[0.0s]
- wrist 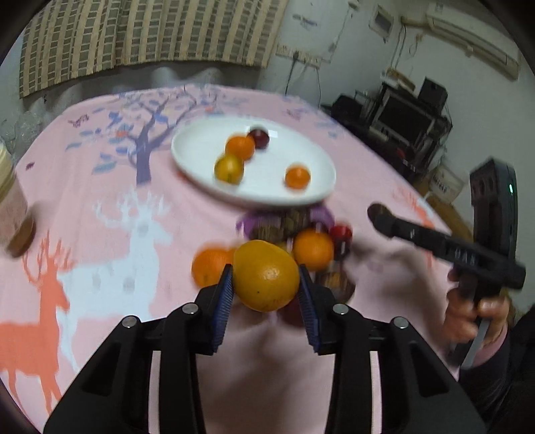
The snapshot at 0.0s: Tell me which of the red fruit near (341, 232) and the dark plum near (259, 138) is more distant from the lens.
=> The dark plum
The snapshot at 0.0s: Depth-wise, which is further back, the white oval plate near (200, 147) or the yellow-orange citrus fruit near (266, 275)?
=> The white oval plate
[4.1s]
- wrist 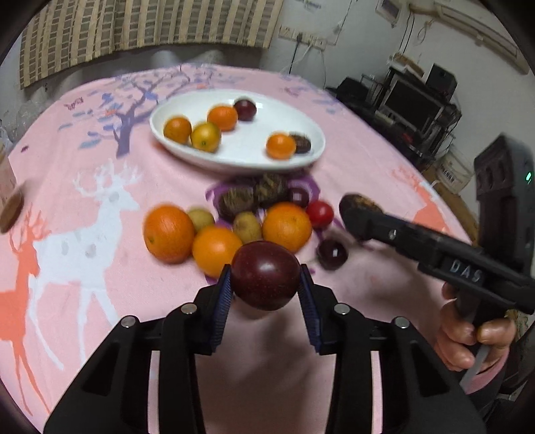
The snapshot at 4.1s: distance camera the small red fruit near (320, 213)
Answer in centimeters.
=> About 19.4 centimetres
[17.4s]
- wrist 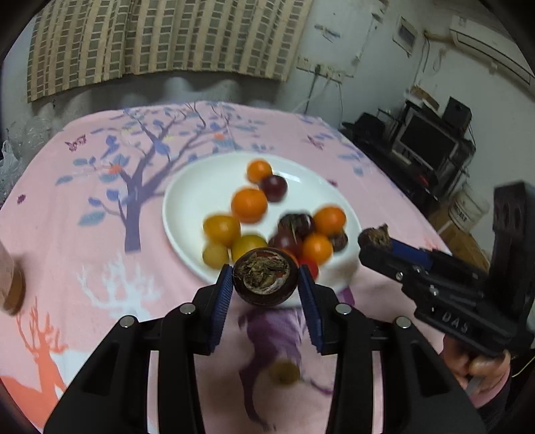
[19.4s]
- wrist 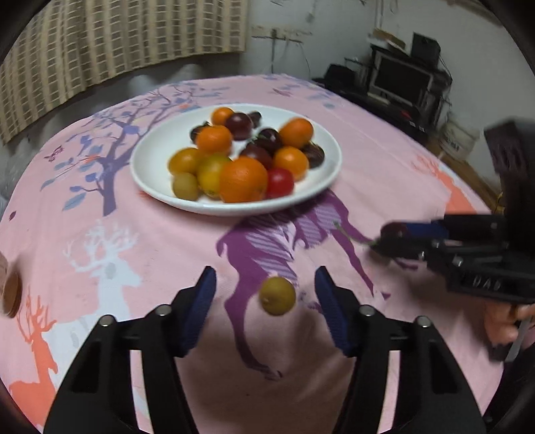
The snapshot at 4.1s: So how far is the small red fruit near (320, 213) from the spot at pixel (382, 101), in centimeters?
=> About 164.4 centimetres
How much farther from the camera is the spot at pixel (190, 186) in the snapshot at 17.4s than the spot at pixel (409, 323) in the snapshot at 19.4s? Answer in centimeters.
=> 19.7 centimetres
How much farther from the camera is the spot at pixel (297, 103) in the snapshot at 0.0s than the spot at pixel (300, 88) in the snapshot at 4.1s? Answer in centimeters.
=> 10.0 centimetres
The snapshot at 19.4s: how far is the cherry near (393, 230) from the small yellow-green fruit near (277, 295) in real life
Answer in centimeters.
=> About 11.0 centimetres
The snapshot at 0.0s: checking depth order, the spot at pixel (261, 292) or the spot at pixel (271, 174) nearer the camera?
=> The spot at pixel (261, 292)
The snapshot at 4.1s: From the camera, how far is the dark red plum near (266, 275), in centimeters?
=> About 9.6 centimetres
